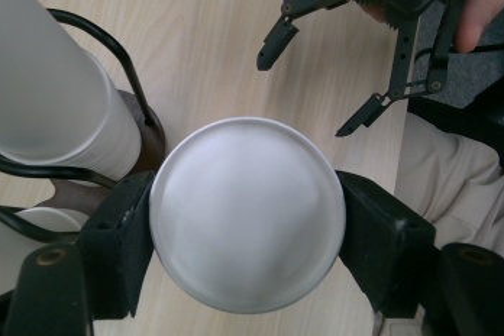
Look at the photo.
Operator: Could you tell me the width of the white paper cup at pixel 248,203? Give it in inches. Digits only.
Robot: 2.1
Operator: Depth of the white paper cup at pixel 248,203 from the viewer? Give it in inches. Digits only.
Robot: 3.4
